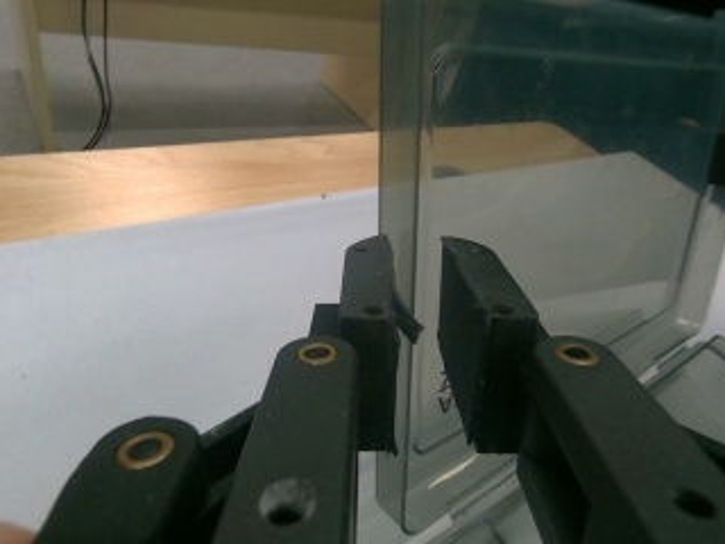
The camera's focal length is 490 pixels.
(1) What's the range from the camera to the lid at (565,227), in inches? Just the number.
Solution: 7
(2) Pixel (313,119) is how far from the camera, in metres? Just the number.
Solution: 1.91
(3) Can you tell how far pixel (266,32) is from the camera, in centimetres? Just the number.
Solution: 141
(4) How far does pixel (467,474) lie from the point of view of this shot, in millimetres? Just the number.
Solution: 135
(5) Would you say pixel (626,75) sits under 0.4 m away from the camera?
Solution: yes
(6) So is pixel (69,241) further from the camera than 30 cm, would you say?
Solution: no
